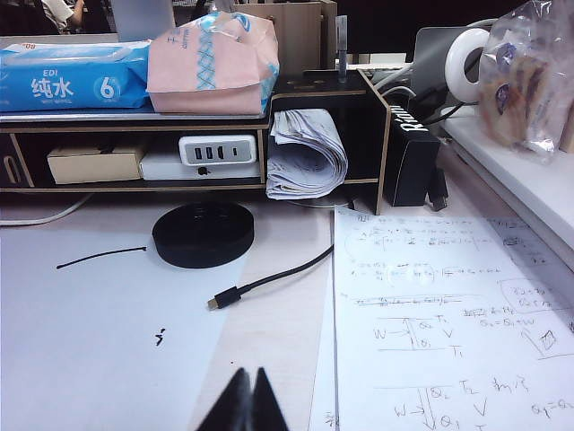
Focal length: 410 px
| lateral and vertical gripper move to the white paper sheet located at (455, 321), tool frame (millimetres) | 131 to the right and 153 down |
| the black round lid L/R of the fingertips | left |
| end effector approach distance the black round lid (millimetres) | 271 |
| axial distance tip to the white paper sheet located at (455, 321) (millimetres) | 166 |
